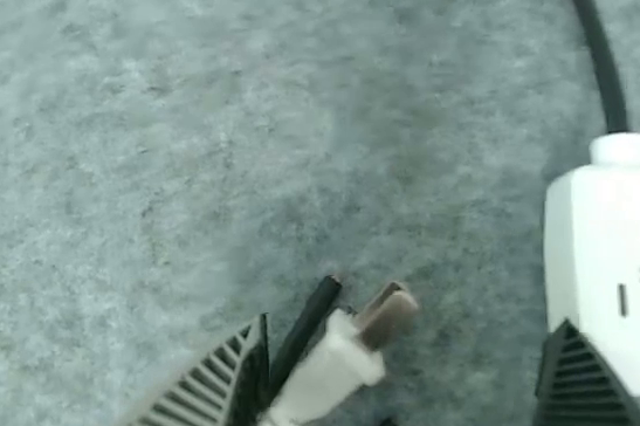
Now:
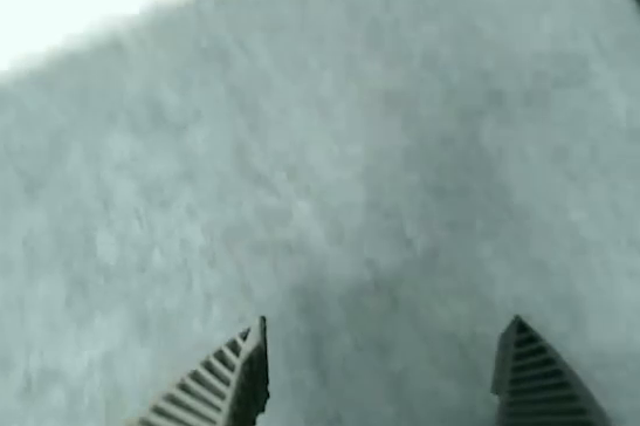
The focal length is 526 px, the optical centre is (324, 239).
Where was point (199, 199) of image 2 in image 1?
[15, 62]
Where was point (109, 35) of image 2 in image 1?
out of view
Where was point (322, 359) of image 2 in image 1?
[159, 236]
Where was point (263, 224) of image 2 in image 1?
[90, 90]
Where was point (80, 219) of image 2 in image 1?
out of view
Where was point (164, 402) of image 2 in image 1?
on the gripper
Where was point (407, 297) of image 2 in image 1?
[246, 170]
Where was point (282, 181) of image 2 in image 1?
[109, 40]
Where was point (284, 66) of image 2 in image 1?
out of view
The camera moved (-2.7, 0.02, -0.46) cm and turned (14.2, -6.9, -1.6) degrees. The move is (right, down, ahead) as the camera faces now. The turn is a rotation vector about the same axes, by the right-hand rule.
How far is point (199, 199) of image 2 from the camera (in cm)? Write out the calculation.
In image 1: (15, 62)
Lens distortion: small
Corrected for the turn = (15, 62) rotated by (-14.2, 6.9, 1.6) degrees = (110, 198)
Shift in x = 110 - 199 = -89 px
Pixels from centre = 110 - 324 = -214 px
Depth = (focal length × move right - pixels from centre × move ahead) / shift = (526 × (-2.7) - (-214) × (-0.46)) / (-89) = (-1420.2 - 98.44) / (-89) = -1518.64 / (-89) = 17.1 cm
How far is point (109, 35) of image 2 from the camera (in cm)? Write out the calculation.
In image 1: out of view, so can't triangulate
Estimated depth ≈ 20.6 cm
